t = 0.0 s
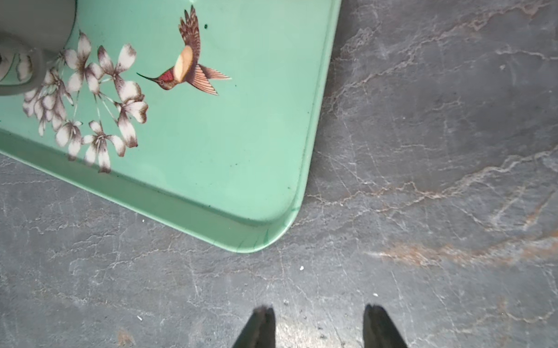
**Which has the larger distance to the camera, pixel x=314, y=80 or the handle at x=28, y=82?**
the handle at x=28, y=82

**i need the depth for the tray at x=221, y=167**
21.8 cm

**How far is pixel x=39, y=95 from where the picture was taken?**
31.2 cm

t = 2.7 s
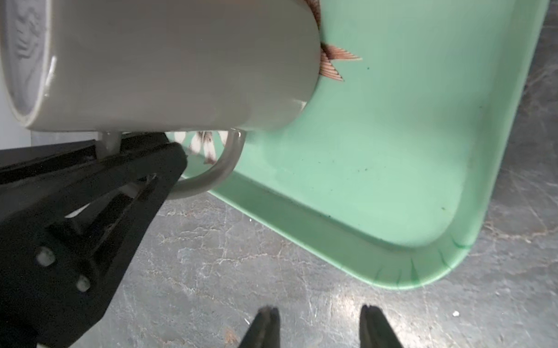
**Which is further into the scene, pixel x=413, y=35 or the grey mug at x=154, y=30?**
pixel x=413, y=35

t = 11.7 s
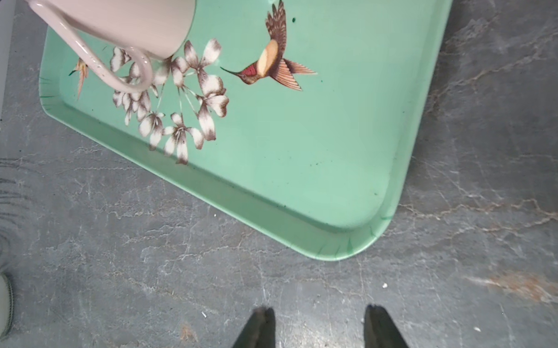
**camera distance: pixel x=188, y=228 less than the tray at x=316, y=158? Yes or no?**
no

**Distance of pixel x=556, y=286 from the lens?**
12.4 cm

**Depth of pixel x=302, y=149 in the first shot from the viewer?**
18.8 cm

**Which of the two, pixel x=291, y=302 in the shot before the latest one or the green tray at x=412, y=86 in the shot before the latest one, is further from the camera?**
pixel x=291, y=302 in the shot before the latest one

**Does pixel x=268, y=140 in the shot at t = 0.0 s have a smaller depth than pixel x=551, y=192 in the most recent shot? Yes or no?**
no

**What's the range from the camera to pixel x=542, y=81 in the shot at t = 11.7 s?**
12.4 cm

